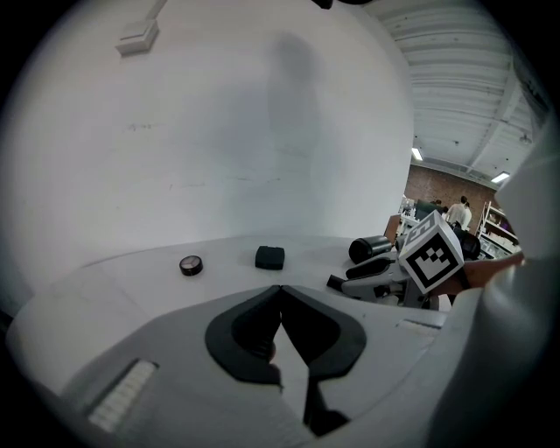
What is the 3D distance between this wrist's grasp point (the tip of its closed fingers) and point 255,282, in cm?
16.7

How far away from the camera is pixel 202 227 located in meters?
0.345

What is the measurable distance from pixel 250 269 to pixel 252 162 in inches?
11.06

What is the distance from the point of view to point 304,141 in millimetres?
388

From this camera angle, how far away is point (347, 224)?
0.686 meters

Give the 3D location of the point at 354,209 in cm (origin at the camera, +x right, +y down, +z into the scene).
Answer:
(42.1, -7.3, 66.8)

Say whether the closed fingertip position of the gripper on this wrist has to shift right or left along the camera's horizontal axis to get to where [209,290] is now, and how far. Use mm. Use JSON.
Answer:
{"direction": "left", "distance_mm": 138}

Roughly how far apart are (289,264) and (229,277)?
0.140m

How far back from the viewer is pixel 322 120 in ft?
1.262

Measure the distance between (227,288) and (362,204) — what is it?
0.788 meters

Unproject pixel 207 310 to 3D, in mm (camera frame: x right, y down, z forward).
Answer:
(-42, 52, 64)

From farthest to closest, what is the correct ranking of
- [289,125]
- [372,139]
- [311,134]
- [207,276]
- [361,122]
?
[372,139] → [361,122] → [311,134] → [289,125] → [207,276]

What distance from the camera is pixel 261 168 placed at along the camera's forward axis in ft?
1.187

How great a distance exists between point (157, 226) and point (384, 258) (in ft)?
1.738

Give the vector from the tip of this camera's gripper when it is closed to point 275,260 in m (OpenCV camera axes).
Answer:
(-0.015, 0.032, 0.182)

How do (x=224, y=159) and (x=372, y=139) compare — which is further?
(x=372, y=139)

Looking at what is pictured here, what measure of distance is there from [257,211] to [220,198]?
12.0 centimetres

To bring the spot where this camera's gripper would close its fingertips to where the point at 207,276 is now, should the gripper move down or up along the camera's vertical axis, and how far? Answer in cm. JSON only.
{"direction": "down", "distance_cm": 6.0}

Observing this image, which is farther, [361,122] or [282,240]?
[361,122]

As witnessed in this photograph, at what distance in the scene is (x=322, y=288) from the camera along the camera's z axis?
9.80 inches

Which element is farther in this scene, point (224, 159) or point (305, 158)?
point (305, 158)

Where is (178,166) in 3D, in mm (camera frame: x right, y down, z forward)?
(-241, -136, 261)

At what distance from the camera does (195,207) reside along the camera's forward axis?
31.7 centimetres

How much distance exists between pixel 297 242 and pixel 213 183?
0.296 meters

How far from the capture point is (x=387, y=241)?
1.048 ft

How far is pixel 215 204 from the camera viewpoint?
0.340 metres

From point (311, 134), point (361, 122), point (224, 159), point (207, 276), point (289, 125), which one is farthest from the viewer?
point (361, 122)
